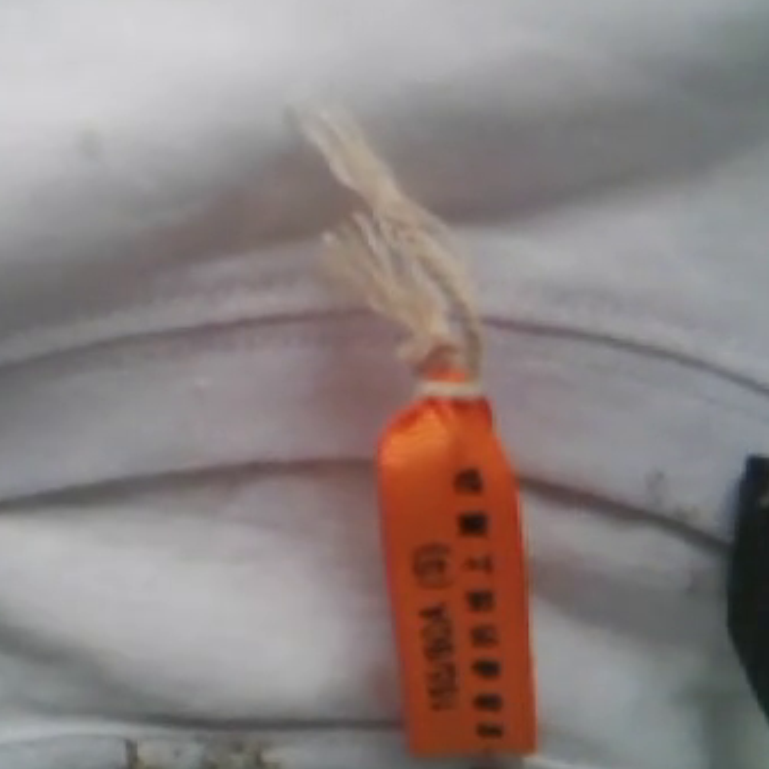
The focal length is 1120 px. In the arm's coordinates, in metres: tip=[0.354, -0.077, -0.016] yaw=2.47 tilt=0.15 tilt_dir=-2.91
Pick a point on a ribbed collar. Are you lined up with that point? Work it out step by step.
Ribbed collar: at (124, 440)
Spot straight below the gripper: (287, 525)
Offset right in the picture ≈ -0.017 m
Offset up in the picture ≈ 0.011 m
Picture right, in the arm's axes = (cos(yaw), sin(yaw)) = (cos(2.47), sin(2.47)) = (-0.783, 0.622)
Picture up, in the arm's axes = (-sin(yaw), cos(yaw)) = (-0.622, -0.783)
Move = offset right * picture right + offset up * picture up = -0.017 * (-0.783, 0.622) + 0.011 * (-0.622, -0.783) = (0.006, -0.019) m
Target = tip + move = (0.354, -0.077) + (0.006, -0.019) = (0.360, -0.096) m
Length of the move = sqrt(0.006^2 + (-0.019)^2) = 0.01992 m
Lined up (within 0.02 m)? 0.01992 < 0.02, so yes
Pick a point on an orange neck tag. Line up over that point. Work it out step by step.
Orange neck tag: at (458, 582)
Spot straight below the gripper: (287, 525)
Offset right in the picture ≈ 0.016 m
Offset up in the picture ≈ 0.001 m
Picture right, in the arm's axes = (cos(yaw), sin(yaw)) = (cos(2.47), sin(2.47)) = (-0.783, 0.622)
Picture up, in the arm's axes = (-sin(yaw), cos(yaw)) = (-0.622, -0.783)
Move = offset right * picture right + offset up * picture up = 0.016 * (-0.783, 0.622) + 0.001 * (-0.622, -0.783) = (-0.013, 0.009) m
Target = tip + move = (0.354, -0.077) + (-0.013, 0.009) = (0.341, -0.068) m
Length of the move = sqrt((-0.013)^2 + 0.009^2) = 0.016 m
Lined up before moving (within 0.02 m)? 0.016 < 0.02, so yes
